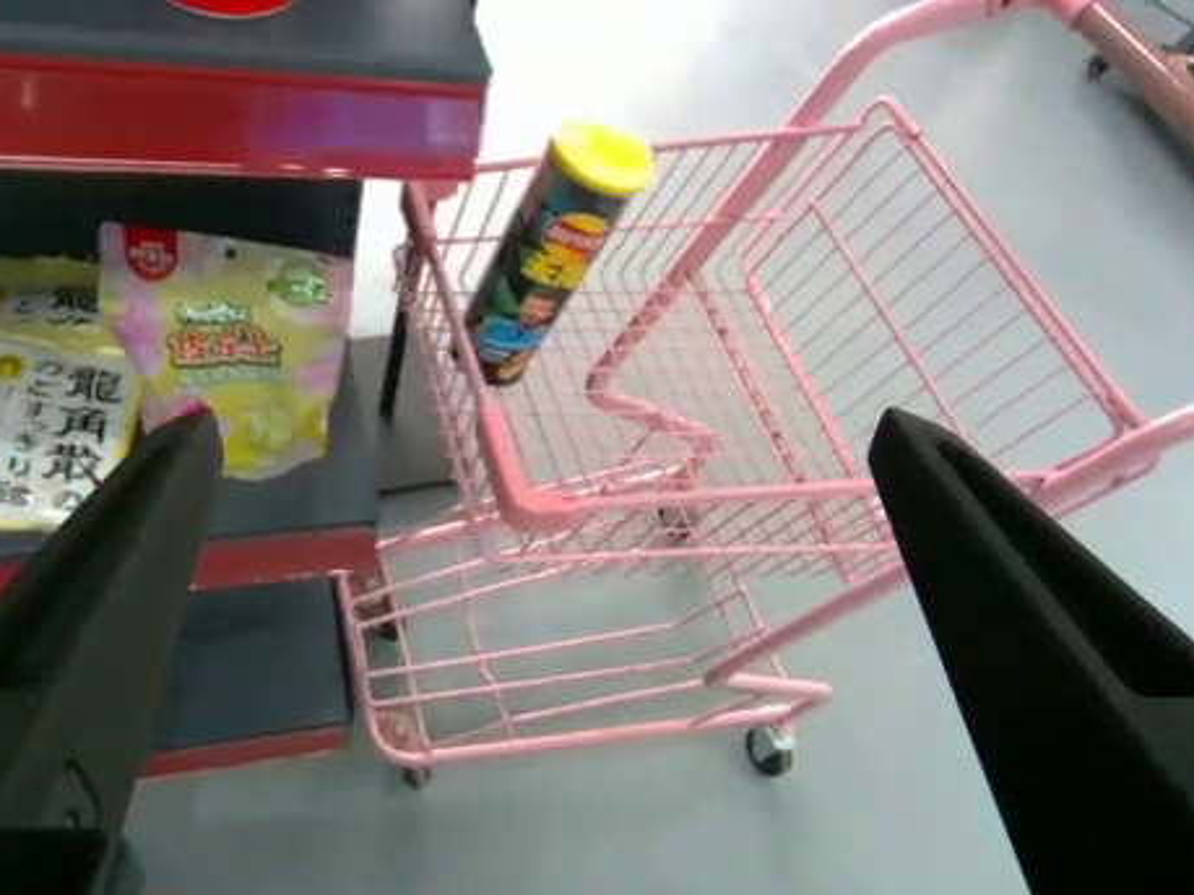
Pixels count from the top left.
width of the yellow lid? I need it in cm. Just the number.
6.2
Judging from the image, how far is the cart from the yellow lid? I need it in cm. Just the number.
134.4
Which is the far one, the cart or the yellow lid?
cart
